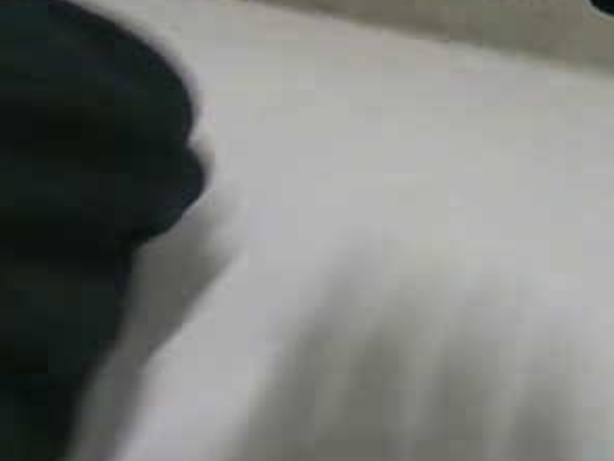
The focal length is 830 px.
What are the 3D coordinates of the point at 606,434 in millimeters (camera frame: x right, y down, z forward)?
(85, 59, 240)

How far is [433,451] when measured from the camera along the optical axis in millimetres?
222

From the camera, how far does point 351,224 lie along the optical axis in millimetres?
338

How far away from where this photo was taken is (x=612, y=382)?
0.263 meters

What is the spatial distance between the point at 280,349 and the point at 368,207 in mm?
117

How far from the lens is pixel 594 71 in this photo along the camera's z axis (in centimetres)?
64.9

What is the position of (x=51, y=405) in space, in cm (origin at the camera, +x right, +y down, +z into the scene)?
(-6.2, 4.3, 19.5)

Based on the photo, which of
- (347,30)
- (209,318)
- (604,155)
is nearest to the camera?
(209,318)

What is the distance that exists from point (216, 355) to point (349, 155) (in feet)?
0.597

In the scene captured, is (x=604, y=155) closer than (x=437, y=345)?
No

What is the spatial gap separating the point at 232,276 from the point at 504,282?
4.01 inches

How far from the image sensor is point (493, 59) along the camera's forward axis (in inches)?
25.27

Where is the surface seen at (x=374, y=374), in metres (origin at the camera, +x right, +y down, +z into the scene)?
(0.020, 0.043, 0.249)

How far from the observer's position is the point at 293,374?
0.798 feet

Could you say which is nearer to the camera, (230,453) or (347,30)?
(230,453)

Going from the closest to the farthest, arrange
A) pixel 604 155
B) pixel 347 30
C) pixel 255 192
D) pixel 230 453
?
pixel 230 453
pixel 255 192
pixel 604 155
pixel 347 30

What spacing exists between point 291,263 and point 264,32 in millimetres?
356

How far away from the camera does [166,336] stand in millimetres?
252

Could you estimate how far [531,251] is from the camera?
33.9cm

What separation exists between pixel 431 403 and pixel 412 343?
3.0 centimetres

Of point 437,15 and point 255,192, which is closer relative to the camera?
point 255,192

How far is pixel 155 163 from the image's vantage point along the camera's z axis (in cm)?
24.0

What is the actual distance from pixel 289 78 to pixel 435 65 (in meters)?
0.132
